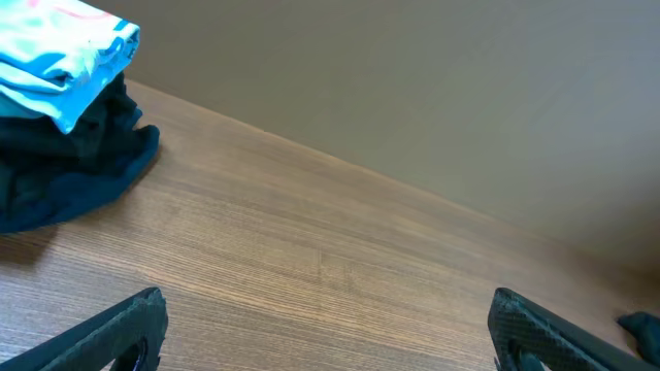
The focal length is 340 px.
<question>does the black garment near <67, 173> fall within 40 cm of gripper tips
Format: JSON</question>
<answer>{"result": true}</answer>
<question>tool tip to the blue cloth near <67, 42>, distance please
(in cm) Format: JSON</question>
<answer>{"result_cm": 31.3}</answer>
